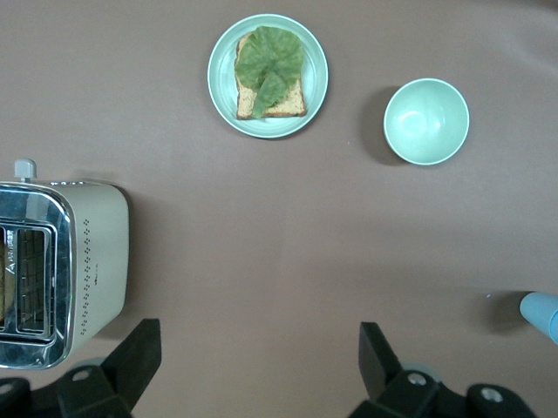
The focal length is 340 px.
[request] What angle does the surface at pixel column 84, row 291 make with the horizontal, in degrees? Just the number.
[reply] 90
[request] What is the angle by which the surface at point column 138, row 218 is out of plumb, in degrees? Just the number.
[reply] 90
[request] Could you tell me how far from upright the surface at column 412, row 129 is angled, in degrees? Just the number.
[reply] 88
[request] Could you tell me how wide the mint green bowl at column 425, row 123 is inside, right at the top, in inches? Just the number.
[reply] 5
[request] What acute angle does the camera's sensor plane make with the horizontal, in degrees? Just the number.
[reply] 5
